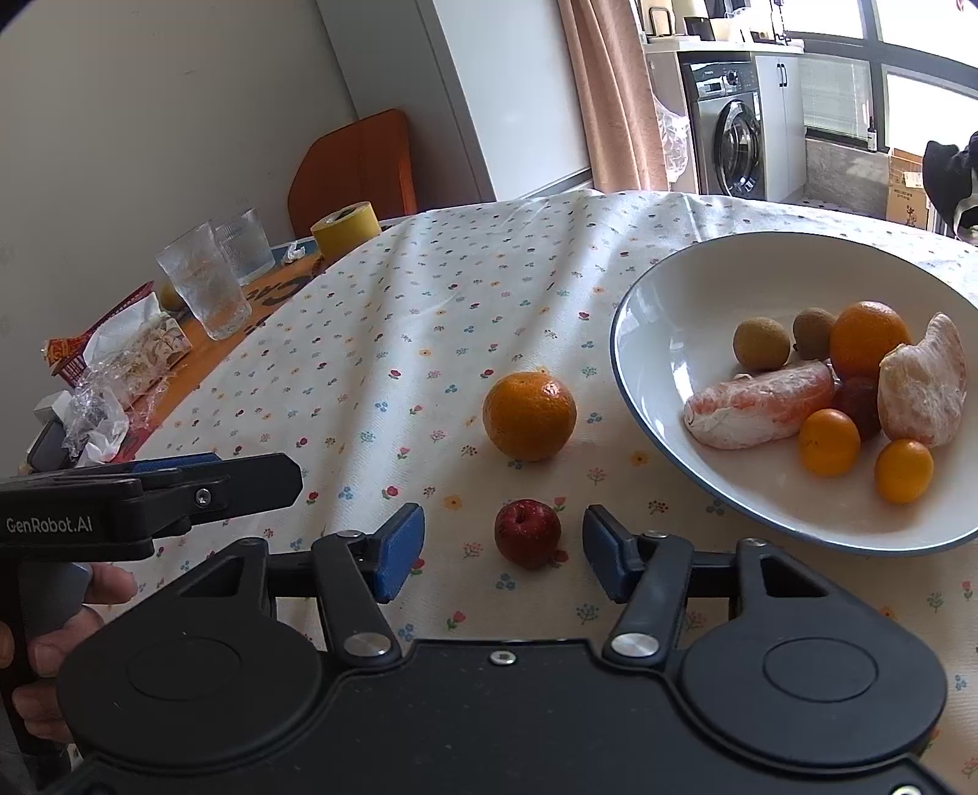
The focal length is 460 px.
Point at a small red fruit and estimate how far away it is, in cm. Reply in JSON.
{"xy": [527, 534], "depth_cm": 15.0}
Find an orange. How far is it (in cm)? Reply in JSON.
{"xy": [529, 414], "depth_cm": 17.9}
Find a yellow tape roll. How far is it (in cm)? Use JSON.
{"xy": [344, 231], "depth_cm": 47.0}
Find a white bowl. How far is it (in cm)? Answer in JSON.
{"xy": [661, 318], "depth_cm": 20.5}
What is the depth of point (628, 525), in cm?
16.1
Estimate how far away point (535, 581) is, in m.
0.154
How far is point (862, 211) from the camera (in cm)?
175.8
